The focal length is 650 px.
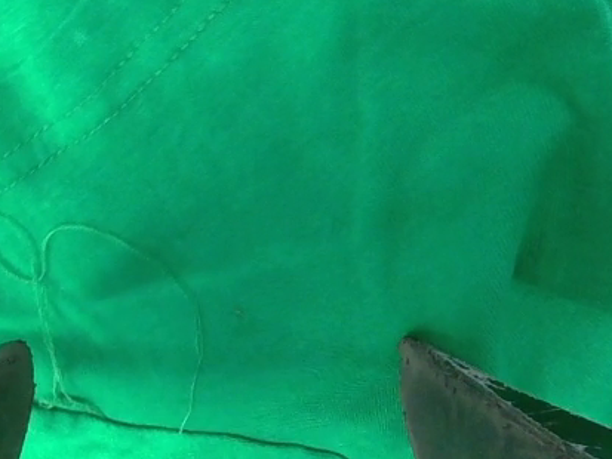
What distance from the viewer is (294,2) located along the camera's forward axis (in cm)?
12.2

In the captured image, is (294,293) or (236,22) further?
(294,293)

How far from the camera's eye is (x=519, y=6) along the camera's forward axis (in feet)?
0.393

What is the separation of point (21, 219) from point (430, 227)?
9.3 centimetres

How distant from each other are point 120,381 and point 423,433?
75 millimetres

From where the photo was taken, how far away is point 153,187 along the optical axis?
138mm

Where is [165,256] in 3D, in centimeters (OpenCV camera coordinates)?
(-3.2, 0.6, 14.5)

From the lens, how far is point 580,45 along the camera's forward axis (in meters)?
0.121

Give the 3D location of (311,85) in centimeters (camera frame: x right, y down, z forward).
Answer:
(0.1, -2.8, 12.8)

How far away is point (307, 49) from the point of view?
0.125 meters

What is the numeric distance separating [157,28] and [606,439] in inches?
4.08

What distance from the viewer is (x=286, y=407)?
159 millimetres

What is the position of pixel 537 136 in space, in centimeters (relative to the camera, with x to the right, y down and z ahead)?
(4.3, -1.8, 12.9)

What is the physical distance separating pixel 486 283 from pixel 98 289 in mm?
88

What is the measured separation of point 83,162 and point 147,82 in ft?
0.077

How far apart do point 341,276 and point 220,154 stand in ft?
0.124

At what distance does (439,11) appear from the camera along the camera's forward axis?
0.399 ft

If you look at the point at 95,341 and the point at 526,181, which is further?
the point at 95,341

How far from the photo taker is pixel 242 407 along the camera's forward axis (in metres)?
0.160

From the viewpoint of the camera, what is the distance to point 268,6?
12.3 centimetres

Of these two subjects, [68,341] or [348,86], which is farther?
[68,341]
